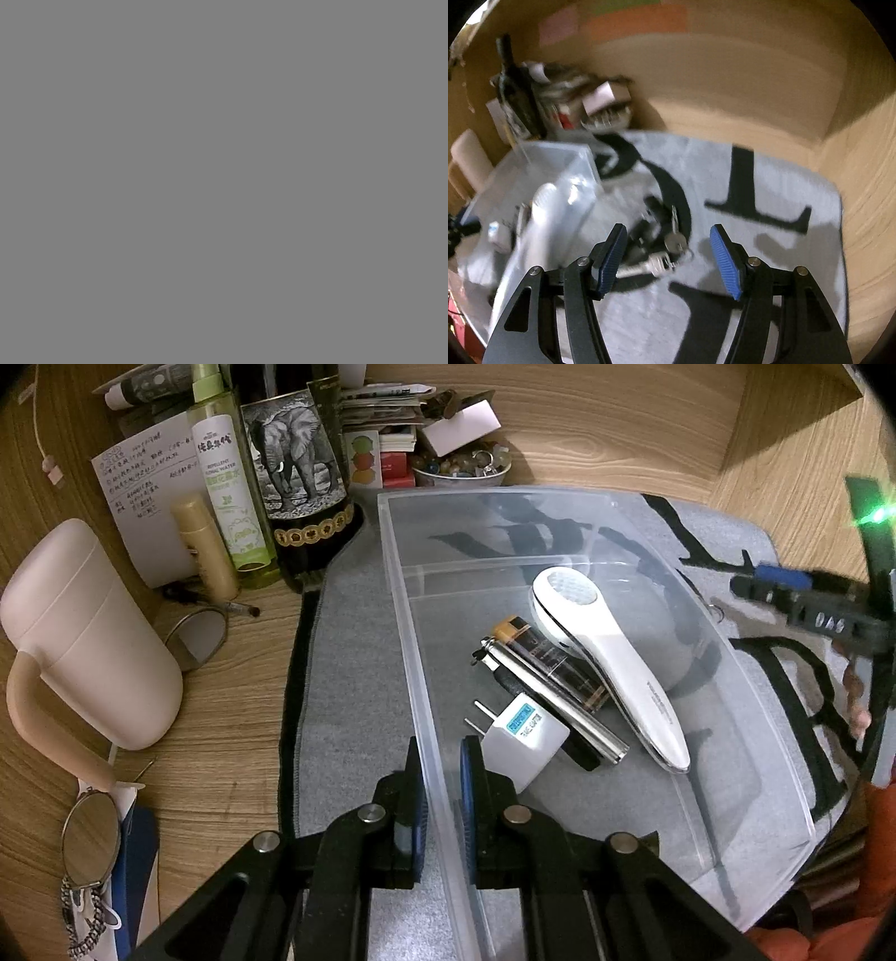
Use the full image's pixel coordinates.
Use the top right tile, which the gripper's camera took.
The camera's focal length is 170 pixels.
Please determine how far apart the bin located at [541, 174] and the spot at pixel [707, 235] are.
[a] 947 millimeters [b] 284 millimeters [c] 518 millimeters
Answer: [b]
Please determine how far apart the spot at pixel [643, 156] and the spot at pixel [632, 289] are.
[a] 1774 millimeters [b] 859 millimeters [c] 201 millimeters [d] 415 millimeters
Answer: [c]
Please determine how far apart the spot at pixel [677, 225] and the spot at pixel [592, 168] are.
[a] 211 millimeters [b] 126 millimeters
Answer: [b]
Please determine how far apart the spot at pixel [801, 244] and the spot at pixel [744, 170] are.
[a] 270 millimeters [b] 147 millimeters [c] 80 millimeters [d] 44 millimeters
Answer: [b]
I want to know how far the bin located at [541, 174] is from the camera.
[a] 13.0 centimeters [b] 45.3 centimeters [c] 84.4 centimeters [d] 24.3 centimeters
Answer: [d]
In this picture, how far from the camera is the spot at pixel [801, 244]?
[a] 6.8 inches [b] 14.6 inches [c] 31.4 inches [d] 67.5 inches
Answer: [a]
